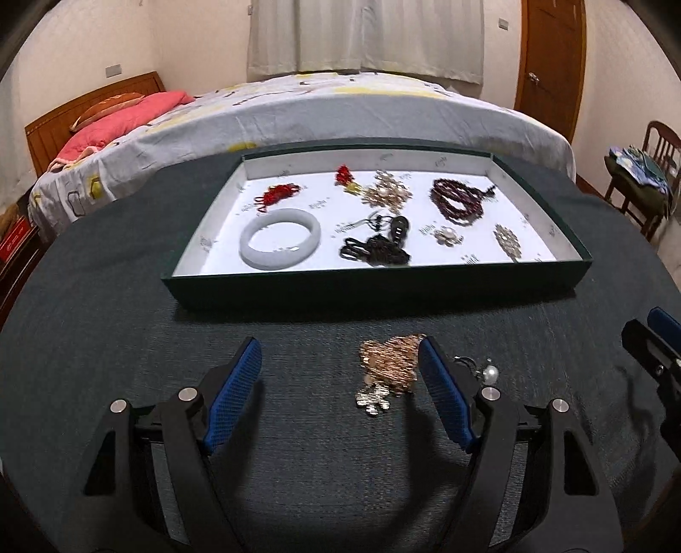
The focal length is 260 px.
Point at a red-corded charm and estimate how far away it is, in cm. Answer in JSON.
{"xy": [277, 192], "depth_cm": 25.4}
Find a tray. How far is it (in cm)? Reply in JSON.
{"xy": [197, 281], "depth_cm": 14.0}
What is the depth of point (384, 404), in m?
0.119
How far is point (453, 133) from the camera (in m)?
0.454
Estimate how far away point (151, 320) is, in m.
0.159
